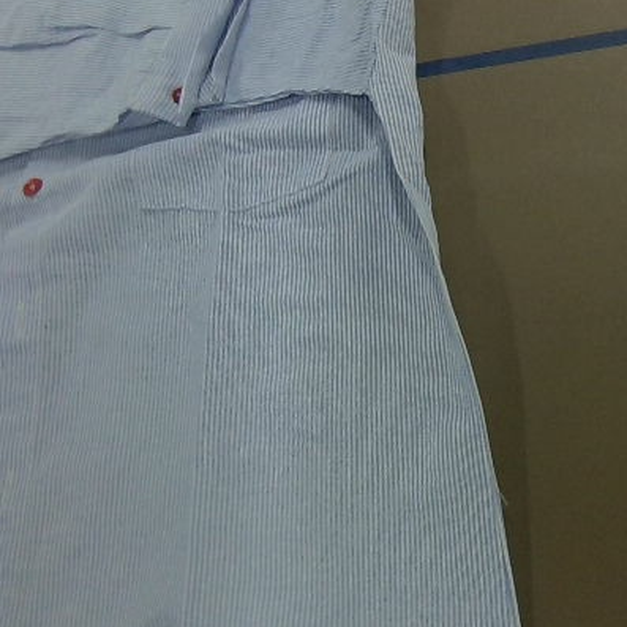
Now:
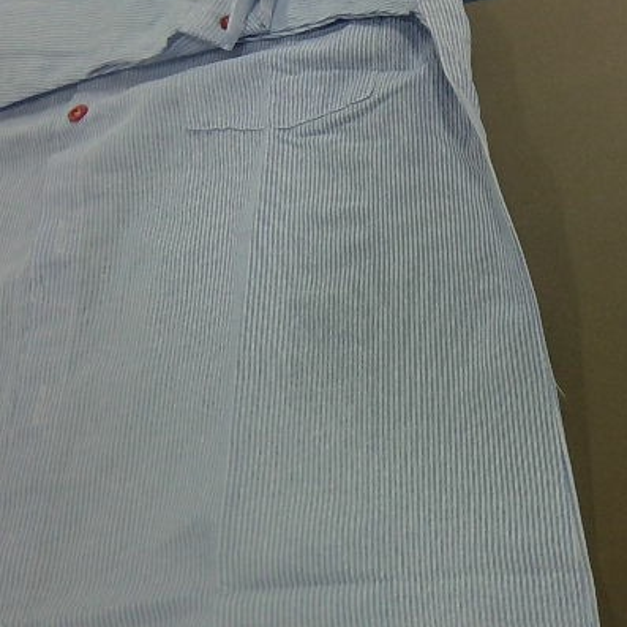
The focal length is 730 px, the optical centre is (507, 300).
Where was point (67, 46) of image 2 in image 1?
[20, 110]
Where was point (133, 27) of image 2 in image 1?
[86, 91]
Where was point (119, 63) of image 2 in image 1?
[70, 135]
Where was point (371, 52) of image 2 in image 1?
[325, 132]
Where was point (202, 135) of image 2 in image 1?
[158, 214]
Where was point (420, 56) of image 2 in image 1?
[374, 137]
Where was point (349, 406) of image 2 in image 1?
[304, 504]
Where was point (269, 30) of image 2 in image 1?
[222, 102]
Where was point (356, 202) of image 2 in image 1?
[310, 293]
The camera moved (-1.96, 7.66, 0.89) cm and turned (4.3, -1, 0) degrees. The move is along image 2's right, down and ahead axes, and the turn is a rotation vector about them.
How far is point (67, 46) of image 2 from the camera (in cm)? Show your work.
Same point in image 1: (20, 110)
Lens distortion: small
Without the rotation = (20, 110) rotated by (-4.3, 1, 0) degrees = (46, 169)
Parallax in y = 169 − 46 = 123 px
Pixels from centre = 169 − 300 = -131 px
Depth = (focal length × move down − pixels from centre × move ahead) ÷ parallax = (730 × 7.66 − (-131) × 0.89) ÷ 123 = (5591.8 − (-116.59)) ÷ 123 = 5708.39 ÷ 123 = 46.4 cm
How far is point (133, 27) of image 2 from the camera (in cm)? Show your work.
Same point in image 1: (86, 91)
Lens distortion: small
Without the rotation = (86, 91) rotated by (-4.3, 1, 0) degrees = (110, 151)
Parallax in y = 151 − 27 = 124 px
Pixels from centre = 151 − 300 = -149 px
Depth = (focal length × move down − pixels from centre × move ahead) ÷ parallax = (730 × 7.66 − (-149) × 0.89) ÷ 124 = (5591.8 − (-132.61)) ÷ 124 = 5724.41 ÷ 124 = 46.2 cm
